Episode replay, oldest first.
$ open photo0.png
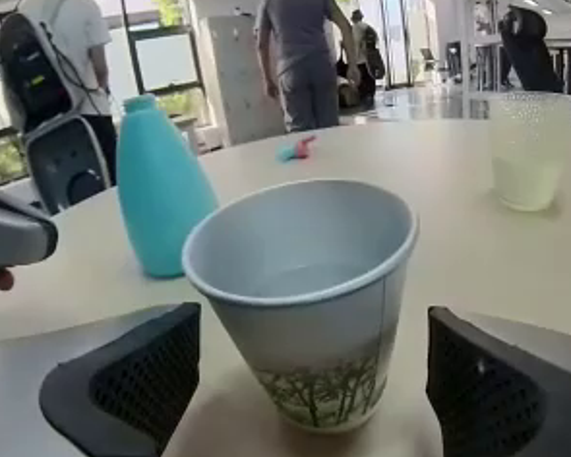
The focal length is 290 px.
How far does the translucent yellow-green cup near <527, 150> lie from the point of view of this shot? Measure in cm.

roughly 19.4 cm

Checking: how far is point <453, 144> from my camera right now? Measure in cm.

roughly 42.8 cm

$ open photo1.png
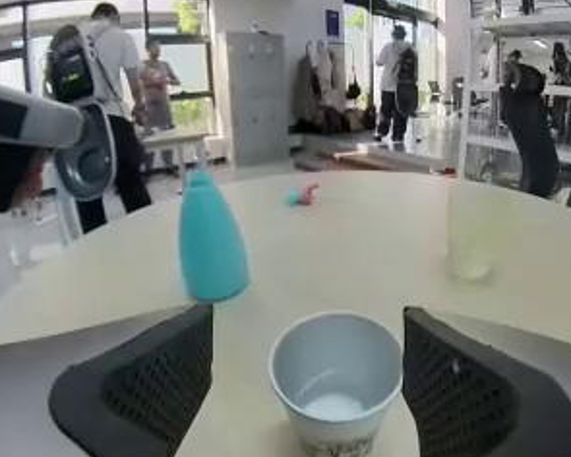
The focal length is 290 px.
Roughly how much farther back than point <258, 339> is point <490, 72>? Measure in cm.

roughly 121.3 cm

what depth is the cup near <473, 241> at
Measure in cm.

roughly 31.6 cm

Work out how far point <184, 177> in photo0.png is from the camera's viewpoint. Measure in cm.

roughly 21.1 cm

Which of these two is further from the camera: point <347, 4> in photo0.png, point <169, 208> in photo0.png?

point <347, 4> in photo0.png

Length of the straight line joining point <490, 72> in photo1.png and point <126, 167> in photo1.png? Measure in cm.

roughly 232.5 cm

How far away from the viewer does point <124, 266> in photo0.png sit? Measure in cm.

roughly 26.3 cm

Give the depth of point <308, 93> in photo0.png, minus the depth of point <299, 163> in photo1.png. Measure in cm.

-212.1 cm

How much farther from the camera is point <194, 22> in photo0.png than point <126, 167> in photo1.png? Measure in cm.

195.9 cm

